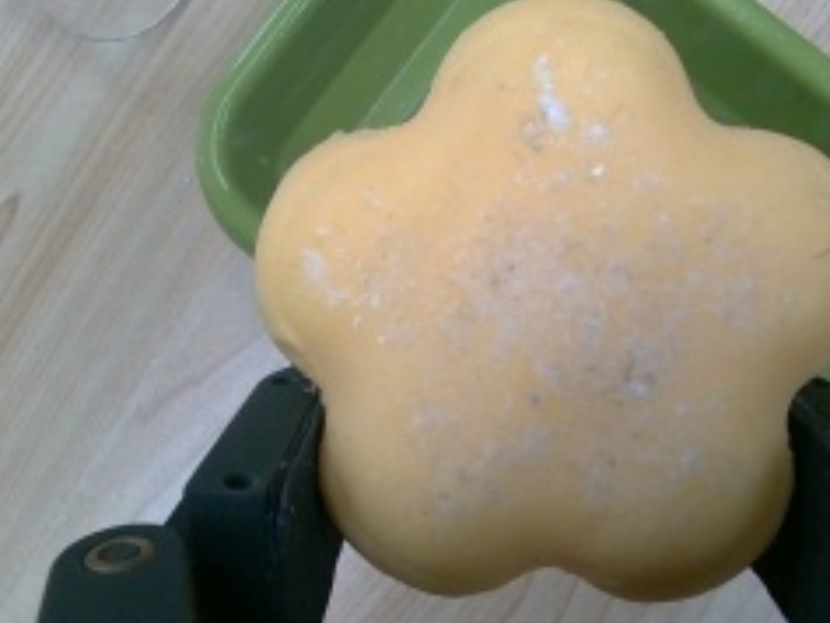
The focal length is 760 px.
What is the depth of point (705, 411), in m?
0.078
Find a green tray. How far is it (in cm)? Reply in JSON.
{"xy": [330, 75], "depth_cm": 15.5}
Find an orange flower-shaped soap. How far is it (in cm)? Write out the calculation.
Pixel: (569, 264)
Endpoints: (372, 561), (710, 119)
Size in the image = sqrt((710 - 372)**2 + (561 - 119)**2) = 556 px
Physical size ~ 5.9 cm
Depth = focal length * physical size / size in the image = 760 * 5.9 / 556 = 8.1 cm
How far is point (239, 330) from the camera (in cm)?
18.0
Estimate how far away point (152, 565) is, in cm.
6.8
